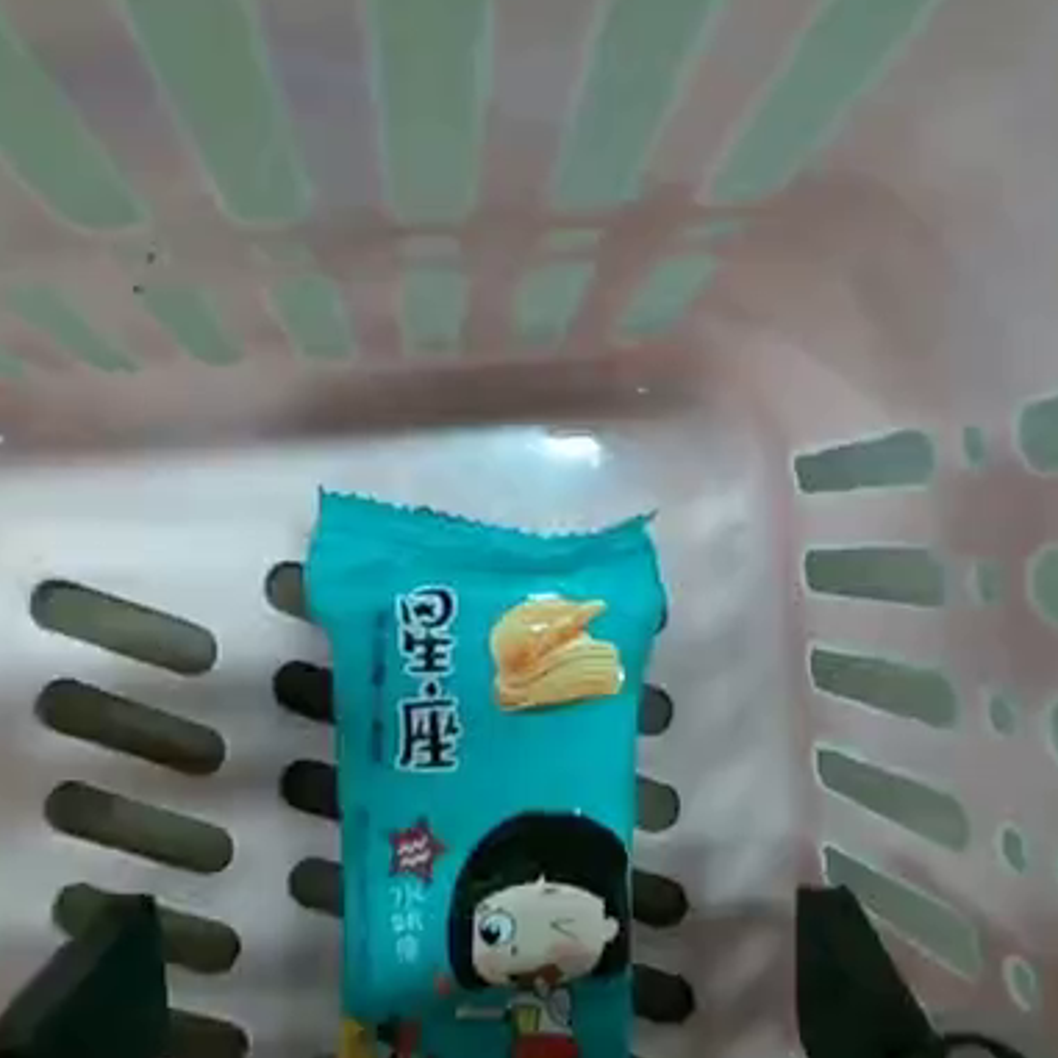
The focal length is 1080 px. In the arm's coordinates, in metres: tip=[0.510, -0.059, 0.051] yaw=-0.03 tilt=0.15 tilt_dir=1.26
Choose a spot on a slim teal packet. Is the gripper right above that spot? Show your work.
Slim teal packet: pixel (484, 853)
Where the gripper would land: (489, 884)
Offset right in the image: about -0.001 m
Offset up in the image: about 0.005 m
Image right, in the arm's axes = (cos(yaw), sin(yaw)) = (cos(-0.03), sin(-0.03)) = (1.000, -0.030)
Image up, in the arm's axes = (-sin(yaw), cos(yaw)) = (0.030, 1.000)
Move = offset right * image right + offset up * image up = -0.001 * (1.000, -0.030) + 0.005 * (0.030, 1.000) = (-0.001, 0.005) m
Target = tip + move = (0.510, -0.059) + (-0.001, 0.005) = (0.509, -0.054) m
Length of the move = sqrt((-0.001)^2 + 0.005^2) = 0.005 m
Lined up (within 0.02 m)? 0.005 < 0.02, so yes
